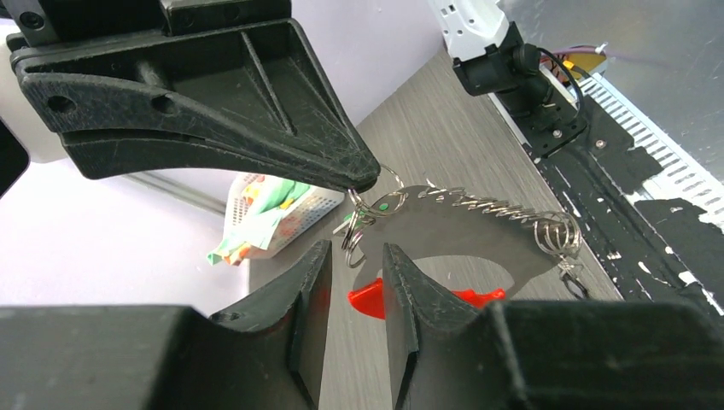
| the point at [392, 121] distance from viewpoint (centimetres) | 77.4 |
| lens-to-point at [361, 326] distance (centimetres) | 61.5 |
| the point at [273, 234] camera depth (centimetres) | 72.8 |
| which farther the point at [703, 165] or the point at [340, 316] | point at [340, 316] |
